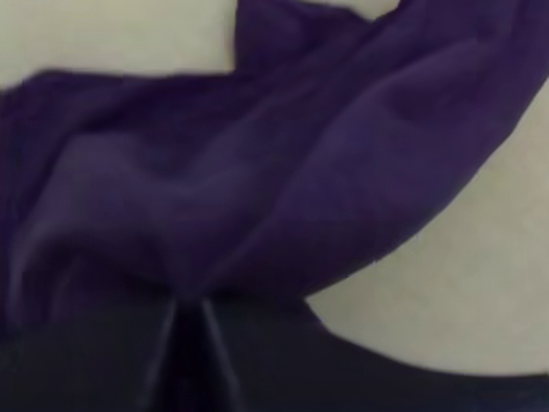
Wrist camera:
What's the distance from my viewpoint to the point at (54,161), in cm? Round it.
The camera sees the point at (54,161) at a depth of 31 cm.
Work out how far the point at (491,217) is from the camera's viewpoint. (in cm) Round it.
The range from the camera to the point at (491,217) is 41 cm.
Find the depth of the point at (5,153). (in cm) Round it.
The camera sees the point at (5,153) at a depth of 31 cm.
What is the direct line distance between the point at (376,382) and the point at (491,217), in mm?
The distance from the point at (376,382) to the point at (491,217) is 386 mm.
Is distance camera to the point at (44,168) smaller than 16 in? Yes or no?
yes
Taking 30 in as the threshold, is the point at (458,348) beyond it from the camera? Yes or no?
no
